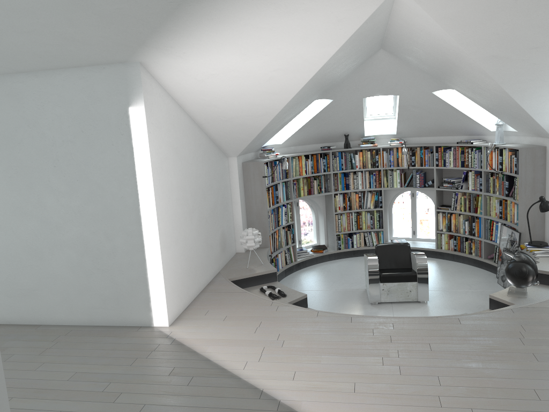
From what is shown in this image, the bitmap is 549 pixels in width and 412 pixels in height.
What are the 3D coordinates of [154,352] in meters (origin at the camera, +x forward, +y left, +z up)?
(4.28, 1.08, -1.45)

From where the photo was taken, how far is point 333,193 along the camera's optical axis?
8.72m

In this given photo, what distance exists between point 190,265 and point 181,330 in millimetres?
915

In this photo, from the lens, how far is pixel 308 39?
4.03 metres

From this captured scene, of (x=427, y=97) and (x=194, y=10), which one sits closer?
(x=194, y=10)

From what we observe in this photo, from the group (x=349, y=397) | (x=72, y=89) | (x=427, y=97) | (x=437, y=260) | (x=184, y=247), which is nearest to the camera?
(x=349, y=397)

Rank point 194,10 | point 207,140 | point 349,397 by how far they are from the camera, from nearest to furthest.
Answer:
point 349,397 → point 194,10 → point 207,140

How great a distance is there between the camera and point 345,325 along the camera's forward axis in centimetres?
456

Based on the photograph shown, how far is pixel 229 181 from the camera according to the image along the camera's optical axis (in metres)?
7.13

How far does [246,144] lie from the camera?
6546 mm

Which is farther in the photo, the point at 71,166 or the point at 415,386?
the point at 71,166

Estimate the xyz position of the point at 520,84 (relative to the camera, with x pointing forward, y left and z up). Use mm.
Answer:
(4783, -2474, 1079)

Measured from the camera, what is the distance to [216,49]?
4195 millimetres

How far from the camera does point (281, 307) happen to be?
509 centimetres

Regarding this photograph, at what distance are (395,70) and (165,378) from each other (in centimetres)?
534

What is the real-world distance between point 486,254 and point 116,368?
6145mm

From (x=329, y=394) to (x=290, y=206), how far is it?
4908 mm

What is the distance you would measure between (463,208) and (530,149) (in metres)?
1.76

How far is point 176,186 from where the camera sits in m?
5.15

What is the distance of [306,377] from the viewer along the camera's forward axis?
3.69m

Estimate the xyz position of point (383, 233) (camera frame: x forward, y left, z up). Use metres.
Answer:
(8.94, -2.04, -0.79)

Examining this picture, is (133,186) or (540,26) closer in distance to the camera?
(540,26)

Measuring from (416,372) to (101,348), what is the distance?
2818 millimetres
